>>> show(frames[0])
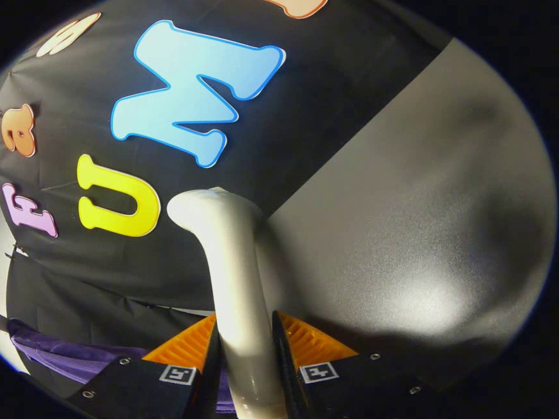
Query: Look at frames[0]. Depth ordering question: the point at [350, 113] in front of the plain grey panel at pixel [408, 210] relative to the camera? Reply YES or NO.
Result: NO
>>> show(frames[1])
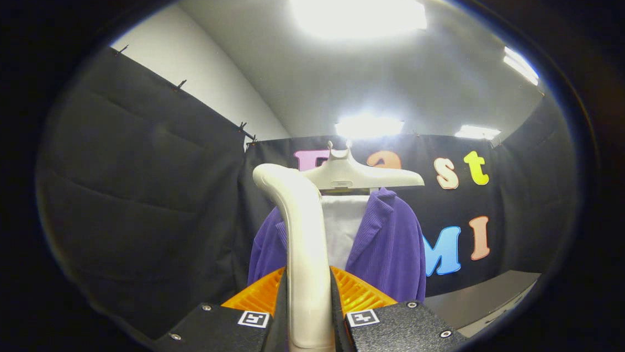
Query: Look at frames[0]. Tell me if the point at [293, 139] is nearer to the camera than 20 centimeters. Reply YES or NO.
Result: NO
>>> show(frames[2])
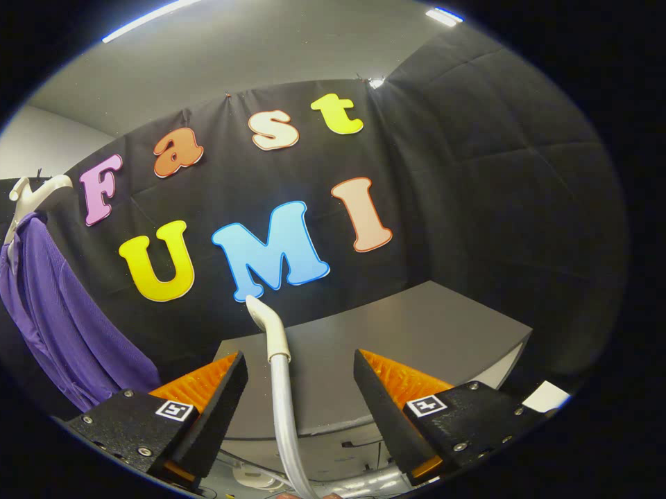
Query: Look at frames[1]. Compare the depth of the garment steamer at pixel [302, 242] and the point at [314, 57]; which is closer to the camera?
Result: The garment steamer at pixel [302, 242], by the look of it.
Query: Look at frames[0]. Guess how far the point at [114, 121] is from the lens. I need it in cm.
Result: That's 32.3 centimeters.
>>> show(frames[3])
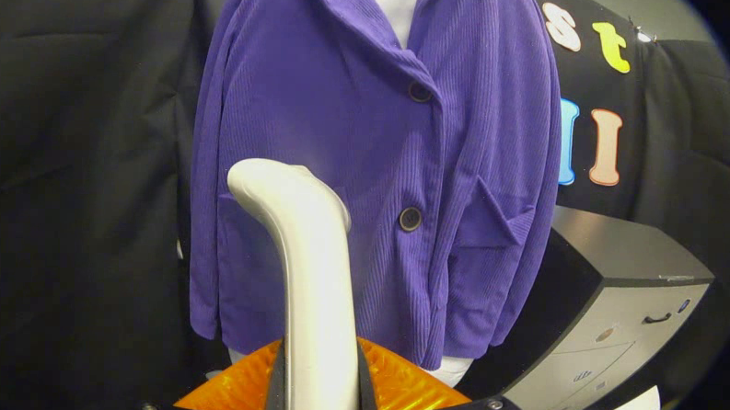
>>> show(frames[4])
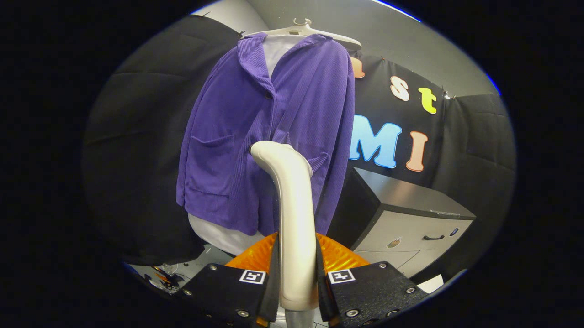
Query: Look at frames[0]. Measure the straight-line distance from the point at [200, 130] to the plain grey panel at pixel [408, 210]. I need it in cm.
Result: ~41.9 centimeters
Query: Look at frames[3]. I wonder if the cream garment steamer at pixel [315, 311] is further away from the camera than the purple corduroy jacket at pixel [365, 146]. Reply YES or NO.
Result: NO
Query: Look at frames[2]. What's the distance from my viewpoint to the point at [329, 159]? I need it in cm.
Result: It's 79.4 centimeters away.
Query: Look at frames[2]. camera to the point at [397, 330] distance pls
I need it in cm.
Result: 33.7 centimeters from the camera.
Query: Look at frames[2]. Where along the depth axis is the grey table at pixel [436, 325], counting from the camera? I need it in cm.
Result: Roughly 31.7 centimeters from the viewpoint.
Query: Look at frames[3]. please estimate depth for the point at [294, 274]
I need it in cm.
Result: Around 12.6 centimeters.
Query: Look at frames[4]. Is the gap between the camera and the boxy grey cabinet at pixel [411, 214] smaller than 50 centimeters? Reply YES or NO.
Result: YES
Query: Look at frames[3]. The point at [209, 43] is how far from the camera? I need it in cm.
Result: Approximately 60.9 centimeters.
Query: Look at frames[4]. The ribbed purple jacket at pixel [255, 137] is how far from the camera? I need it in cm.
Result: 26.0 centimeters.
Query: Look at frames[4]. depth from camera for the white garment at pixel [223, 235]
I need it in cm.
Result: Around 30.9 centimeters.
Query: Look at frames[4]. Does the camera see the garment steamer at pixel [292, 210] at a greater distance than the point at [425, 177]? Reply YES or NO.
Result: NO
